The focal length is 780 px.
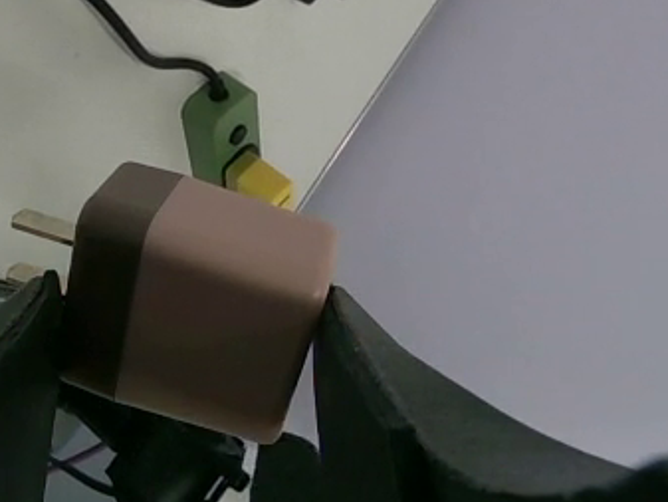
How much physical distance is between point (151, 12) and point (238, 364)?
1.115 ft

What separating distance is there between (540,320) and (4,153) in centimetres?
55.7

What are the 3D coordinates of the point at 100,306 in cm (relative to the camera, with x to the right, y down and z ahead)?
(-4.2, 1.0, 13.5)

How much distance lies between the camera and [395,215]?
0.844 m

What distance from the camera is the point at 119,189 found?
0.135 meters

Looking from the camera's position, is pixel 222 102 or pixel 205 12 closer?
pixel 205 12

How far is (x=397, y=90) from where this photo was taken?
2.841ft

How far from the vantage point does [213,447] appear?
1.678 ft

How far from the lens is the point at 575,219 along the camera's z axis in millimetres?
797

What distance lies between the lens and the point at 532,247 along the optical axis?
2.637 feet

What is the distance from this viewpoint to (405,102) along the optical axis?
861 mm

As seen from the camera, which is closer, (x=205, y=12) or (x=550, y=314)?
(x=205, y=12)

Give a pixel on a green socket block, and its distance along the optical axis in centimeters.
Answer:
(226, 125), 51.5 centimeters

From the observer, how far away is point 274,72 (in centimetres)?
59.1

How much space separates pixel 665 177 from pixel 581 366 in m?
0.196

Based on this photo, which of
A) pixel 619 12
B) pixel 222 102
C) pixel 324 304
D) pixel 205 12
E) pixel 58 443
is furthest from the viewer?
pixel 619 12

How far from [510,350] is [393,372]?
71.7cm

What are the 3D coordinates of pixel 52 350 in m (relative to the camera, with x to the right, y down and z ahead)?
(-0.046, 0.016, 0.122)
